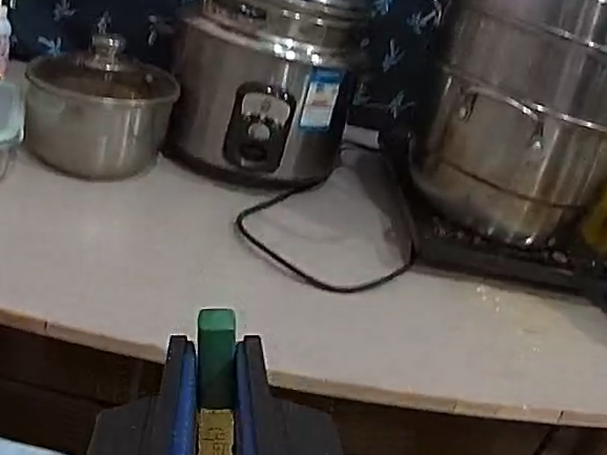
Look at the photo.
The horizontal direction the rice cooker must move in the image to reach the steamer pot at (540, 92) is right.
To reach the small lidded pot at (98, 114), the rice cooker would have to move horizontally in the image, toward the left.
